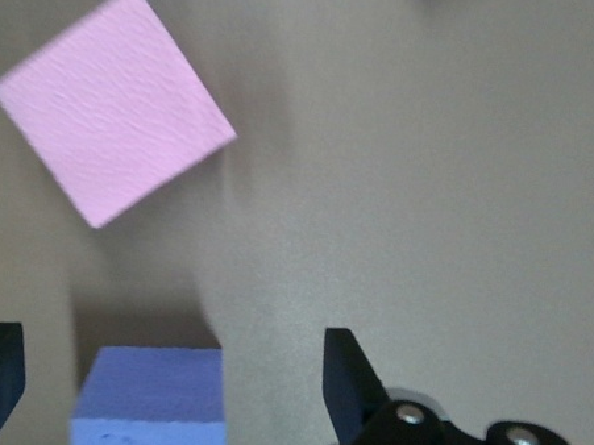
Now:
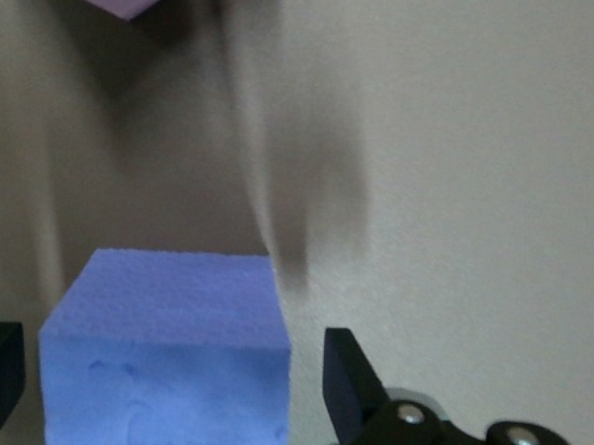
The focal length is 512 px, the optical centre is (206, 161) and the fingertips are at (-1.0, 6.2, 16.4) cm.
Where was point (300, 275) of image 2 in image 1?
[244, 363]
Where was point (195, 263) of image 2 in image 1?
[170, 357]
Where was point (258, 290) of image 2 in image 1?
[210, 378]
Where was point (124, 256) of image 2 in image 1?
[121, 352]
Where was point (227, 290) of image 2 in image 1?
[190, 379]
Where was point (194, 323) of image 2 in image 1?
[167, 406]
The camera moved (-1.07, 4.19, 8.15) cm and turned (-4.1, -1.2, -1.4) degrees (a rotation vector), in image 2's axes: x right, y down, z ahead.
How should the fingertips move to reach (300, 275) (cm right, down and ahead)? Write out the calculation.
Match in image 1: (244, 363)
Lens distortion: small
Corrected for the turn = (244, 363) rotated by (4.1, 1.2, 1.4) degrees = (249, 323)
Disparity in x = 249 − 300 = -51 px
Pixels from centre = 249 − 206 = 43 px
Depth = (focal length × move right − pixels from centre × move ahead) ÷ disparity = (512 × (-1.07) − 43 × 8.15) ÷ (-51) = (-547.84 − 350.45) ÷ (-51) = -898.29 ÷ (-51) = 17.6 cm
Right of the camera = (x − centre x) × depth ÷ focal length = (300 − 206) × 17.6 ÷ 512 = 3.2 cm
Down from the camera = (y − centre y) × depth ÷ focal length = (275 − 161) × 17.6 ÷ 512 = 3.9 cm
Offset = (right, down, depth) − fingertips = (3.2, 3.9, 17.6) − (-1.0, 6.2, 16.4) = (4.2, -2.3, 1.2) cm
Is that point where the fingertips would close? no
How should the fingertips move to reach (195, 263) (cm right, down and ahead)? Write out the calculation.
Match in image 1: (170, 357)
Lens distortion: small
Corrected for the turn = (170, 357) rotated by (4.1, 1.2, 1.4) degrees = (177, 315)
Disparity in y = 315 − 263 = 52 px
Pixels from centre = 315 − 161 = 154 px
Depth = (focal length × move down − pixels from centre × move ahead) ÷ disparity = (512 × 4.19 − 154 × 8.15) ÷ 52 = (2145.28 − 1255.1) ÷ 52 = 890.18 ÷ 52 = 17.1 cm
Right of the camera = (x − centre x) × depth ÷ focal length = (195 − 206) × 17.1 ÷ 512 = -0.4 cm
Down from the camera = (y − centre y) × depth ÷ focal length = (263 − 161) × 17.1 ÷ 512 = 3.4 cm
Offset = (right, down, depth) − fingertips = (-0.4, 3.4, 17.1) − (-1.0, 6.2, 16.4) = (0.6, -2.8, 0.7) cm
Is that point where the fingertips would close? no
